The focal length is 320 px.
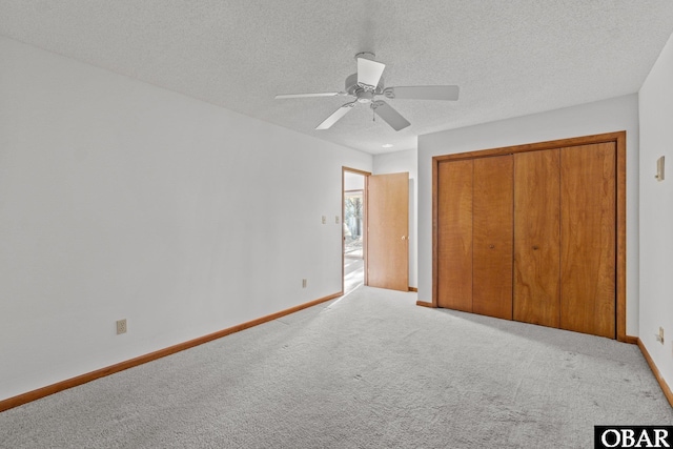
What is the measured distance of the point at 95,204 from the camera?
2.50m

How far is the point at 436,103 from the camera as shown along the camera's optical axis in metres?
3.26

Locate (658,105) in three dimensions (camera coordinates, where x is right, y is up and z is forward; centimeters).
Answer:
(243, 89, 239)

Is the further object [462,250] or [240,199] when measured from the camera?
[462,250]

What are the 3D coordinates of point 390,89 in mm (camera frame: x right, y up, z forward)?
(376, 933, 2201)

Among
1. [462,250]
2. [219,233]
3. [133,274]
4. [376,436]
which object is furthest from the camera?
[462,250]

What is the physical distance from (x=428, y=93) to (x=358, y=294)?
12.0 ft

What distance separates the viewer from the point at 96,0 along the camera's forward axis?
5.82 ft

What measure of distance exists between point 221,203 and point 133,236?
0.92 meters

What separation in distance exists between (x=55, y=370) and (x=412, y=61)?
11.4 feet

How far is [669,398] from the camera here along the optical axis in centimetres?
208

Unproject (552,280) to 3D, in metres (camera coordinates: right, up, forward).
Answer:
(2.44, -0.63, 3.59)

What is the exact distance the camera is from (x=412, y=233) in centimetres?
545

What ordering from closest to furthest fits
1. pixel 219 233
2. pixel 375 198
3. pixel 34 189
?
pixel 34 189 < pixel 219 233 < pixel 375 198

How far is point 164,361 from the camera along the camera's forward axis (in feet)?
9.17

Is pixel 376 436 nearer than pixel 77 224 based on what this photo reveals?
Yes

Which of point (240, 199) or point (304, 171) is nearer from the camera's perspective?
point (240, 199)

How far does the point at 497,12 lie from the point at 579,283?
297cm

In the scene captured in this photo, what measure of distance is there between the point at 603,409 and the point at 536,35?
2.46 meters

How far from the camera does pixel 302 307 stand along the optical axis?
14.4 feet

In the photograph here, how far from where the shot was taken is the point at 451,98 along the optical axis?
7.20 ft

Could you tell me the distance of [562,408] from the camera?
2059mm

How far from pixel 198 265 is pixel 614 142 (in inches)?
173
